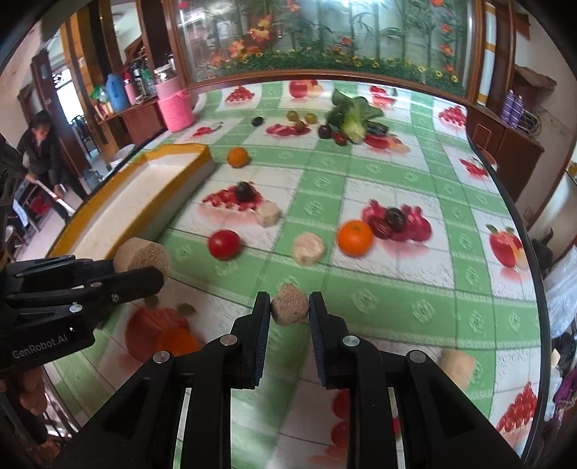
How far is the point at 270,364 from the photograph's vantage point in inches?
6.01

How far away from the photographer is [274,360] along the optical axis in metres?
0.155

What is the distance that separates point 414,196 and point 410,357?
0.251 m

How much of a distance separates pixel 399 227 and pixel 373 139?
0.227 meters

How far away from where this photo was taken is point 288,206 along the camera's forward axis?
257 mm

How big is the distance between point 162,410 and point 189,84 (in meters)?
1.670

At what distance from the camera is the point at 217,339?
0.076 m

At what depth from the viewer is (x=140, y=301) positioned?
0.191 metres

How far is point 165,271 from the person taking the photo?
0.136m

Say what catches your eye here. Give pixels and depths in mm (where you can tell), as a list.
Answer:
- smaller beige chunk [290,307]: 114 mm
- white foam tray [144,191]: 315 mm
- red tomato [224,244]: 202 mm
- person [43,155]

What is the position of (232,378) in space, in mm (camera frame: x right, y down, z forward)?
(-19, 48, 64)

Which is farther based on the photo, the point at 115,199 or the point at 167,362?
the point at 115,199

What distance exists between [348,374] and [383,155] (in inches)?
13.51

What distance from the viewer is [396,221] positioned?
0.210 m

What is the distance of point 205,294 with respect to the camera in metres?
0.195

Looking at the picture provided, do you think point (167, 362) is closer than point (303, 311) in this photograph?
Yes

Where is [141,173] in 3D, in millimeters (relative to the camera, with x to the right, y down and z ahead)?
(-287, -132, 356)

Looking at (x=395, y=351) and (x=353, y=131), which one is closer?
(x=395, y=351)
